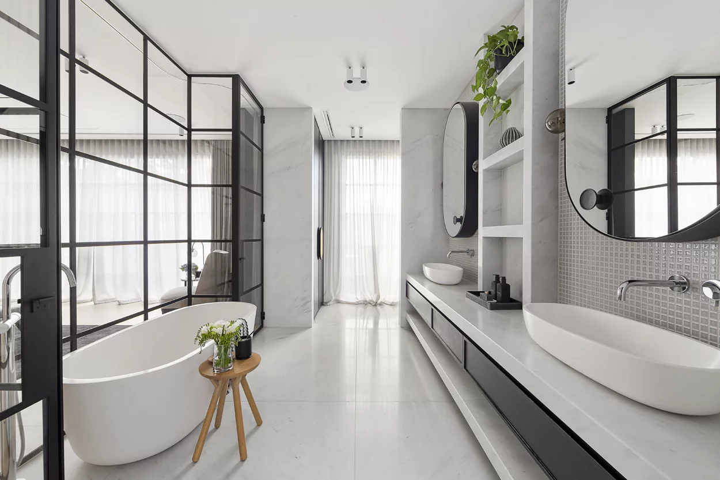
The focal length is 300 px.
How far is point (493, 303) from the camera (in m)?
1.674
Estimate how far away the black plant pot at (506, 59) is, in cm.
188.7
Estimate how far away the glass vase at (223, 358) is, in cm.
153.1
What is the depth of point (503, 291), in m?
1.726
